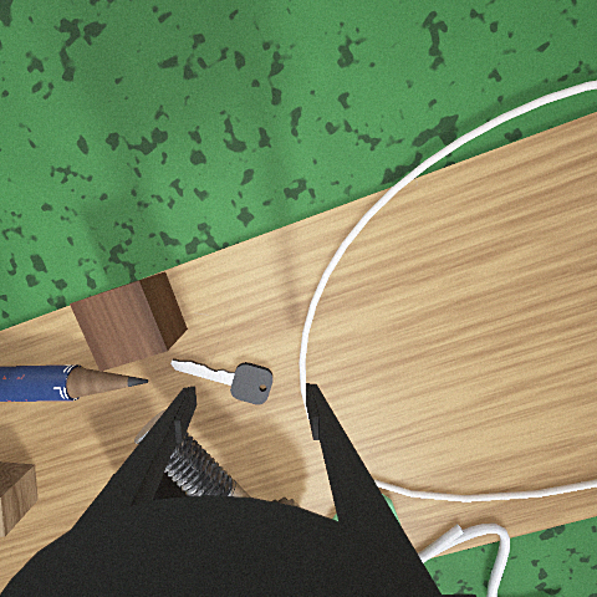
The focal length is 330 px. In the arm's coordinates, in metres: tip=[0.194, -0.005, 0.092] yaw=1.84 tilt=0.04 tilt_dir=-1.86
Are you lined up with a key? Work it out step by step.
Key: pixel (238, 379)
Going straight down, the gripper lands at: (254, 373)
Gap right in the image ≈ -0.009 m
Gap up in the image ≈ -0.004 m
Image right, in the arm's axes = (cos(yaw), sin(yaw)) = (cos(1.84), sin(1.84)) = (-0.266, 0.964)
Image up, in the arm's axes = (-sin(yaw), cos(yaw)) = (-0.964, -0.266)
Move = gap right · image right + gap up · image up = -0.009 · (-0.266, 0.964) + (-0.004) · (-0.964, -0.266) = (0.006, -0.008) m
Target = tip + move = (0.194, -0.005) + (0.006, -0.008) = (0.200, -0.013) m
Length of the move = √(0.006² + (-0.008)²) = 0.010 m
Lined up (within 0.02 m)? 0.010 < 0.02, so yes
